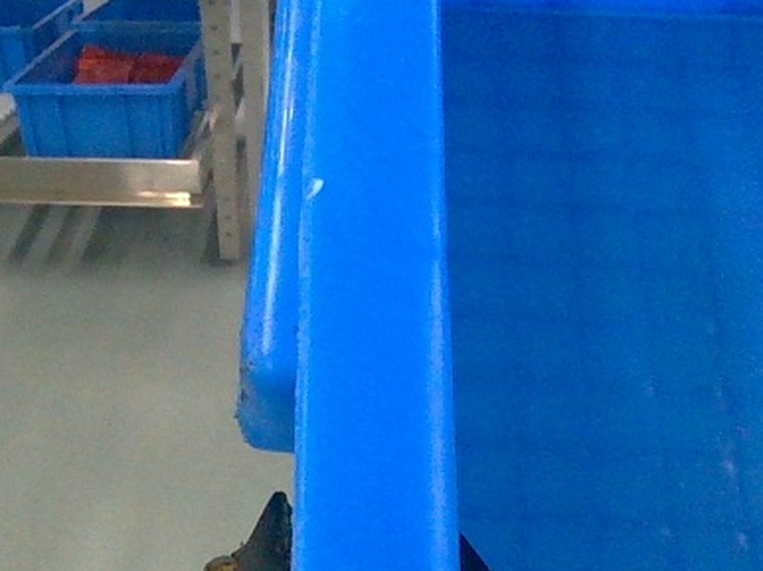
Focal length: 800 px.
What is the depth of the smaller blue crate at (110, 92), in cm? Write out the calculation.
Physical size: about 37.1 cm
Edges: (10, 92), (200, 92)
Apparent size = 200 - 10 = 190 px
Distance = focal length * physical size / apparent size = 800 * 37.1 / 190 = 156.2 cm
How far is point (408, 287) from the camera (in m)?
0.078
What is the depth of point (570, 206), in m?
0.266
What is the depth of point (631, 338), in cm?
25.2
